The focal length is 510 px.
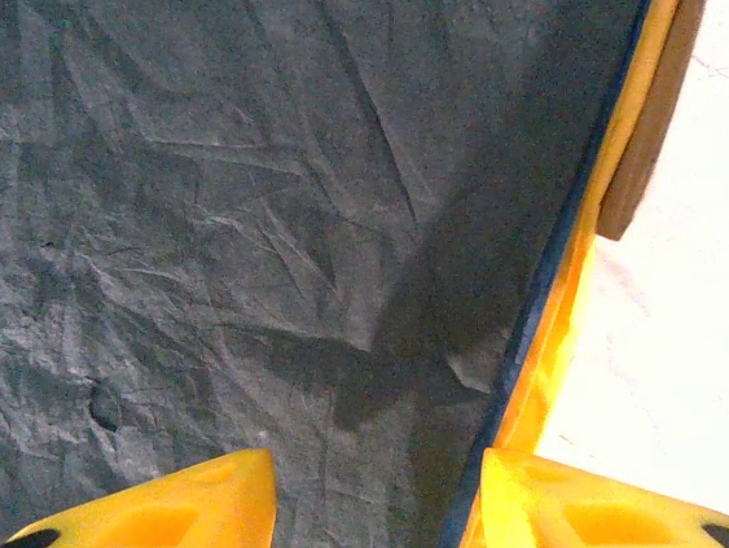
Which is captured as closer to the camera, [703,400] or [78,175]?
[78,175]

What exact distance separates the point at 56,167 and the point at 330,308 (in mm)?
55

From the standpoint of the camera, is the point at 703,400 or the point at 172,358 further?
the point at 703,400

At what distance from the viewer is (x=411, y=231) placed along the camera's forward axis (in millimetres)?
82

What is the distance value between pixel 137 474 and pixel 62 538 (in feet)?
0.135

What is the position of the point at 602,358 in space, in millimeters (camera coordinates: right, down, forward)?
(60, 21, 126)

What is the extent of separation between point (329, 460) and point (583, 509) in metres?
0.044

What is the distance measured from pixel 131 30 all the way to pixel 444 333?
2.81 inches

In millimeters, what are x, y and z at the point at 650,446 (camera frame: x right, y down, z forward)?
(75, 45, 130)

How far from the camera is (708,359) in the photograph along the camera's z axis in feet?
0.405

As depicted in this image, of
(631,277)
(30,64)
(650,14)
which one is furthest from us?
(631,277)

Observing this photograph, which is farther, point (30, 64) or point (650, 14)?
point (30, 64)

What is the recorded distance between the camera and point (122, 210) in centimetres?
9.1

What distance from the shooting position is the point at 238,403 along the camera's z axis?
0.095m

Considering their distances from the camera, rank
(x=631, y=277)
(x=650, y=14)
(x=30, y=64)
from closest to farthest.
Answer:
(x=650, y=14)
(x=30, y=64)
(x=631, y=277)

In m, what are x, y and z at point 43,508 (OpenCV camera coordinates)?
(-0.067, 0.049, 0.106)

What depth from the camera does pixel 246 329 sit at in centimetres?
9.2

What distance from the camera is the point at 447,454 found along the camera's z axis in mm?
90

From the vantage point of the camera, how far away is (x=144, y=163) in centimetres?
8.8

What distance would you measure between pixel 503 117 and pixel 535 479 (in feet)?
0.178

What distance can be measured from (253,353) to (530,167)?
57mm

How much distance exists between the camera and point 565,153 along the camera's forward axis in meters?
0.074

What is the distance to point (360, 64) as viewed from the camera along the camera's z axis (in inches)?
3.06
